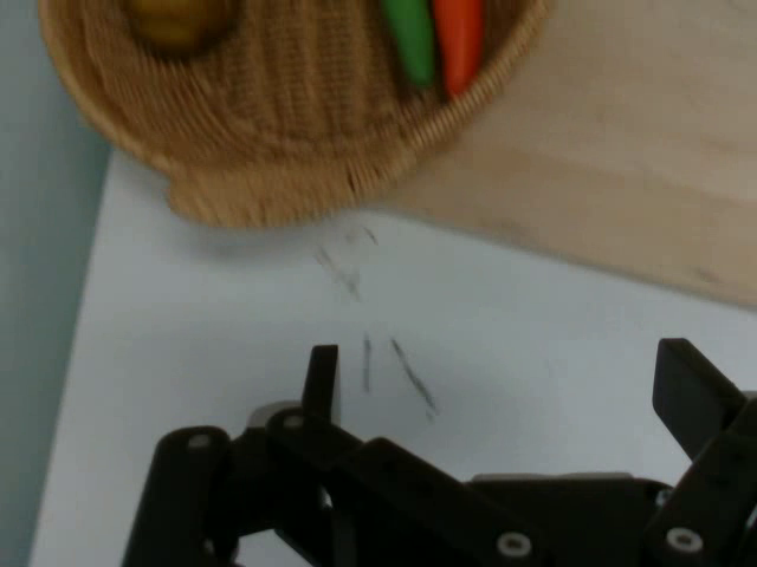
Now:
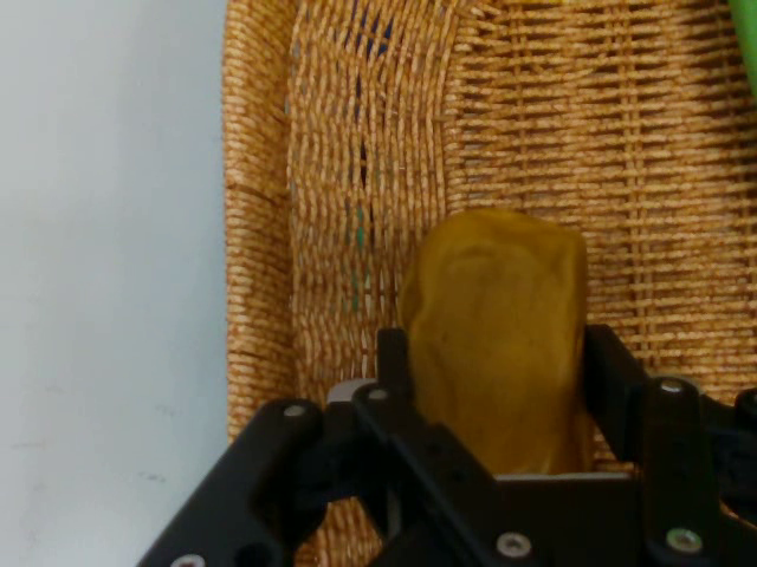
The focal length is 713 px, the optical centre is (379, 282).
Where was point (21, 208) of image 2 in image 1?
out of view
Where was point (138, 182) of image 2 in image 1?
out of view
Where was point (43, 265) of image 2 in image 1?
out of view
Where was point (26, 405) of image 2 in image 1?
out of view
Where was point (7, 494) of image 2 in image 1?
out of view
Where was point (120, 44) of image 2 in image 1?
out of view
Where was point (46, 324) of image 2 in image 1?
out of view
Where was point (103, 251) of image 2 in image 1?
out of view
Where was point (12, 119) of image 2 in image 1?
out of view
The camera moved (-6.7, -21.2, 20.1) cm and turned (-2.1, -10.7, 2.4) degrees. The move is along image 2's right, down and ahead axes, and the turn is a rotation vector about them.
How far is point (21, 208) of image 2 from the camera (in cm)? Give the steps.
Match in image 1: out of view, so can't triangulate
Estimated depth ≈ 33.5 cm
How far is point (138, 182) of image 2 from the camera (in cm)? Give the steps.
Match in image 1: out of view, so can't triangulate
Estimated depth ≈ 32.4 cm
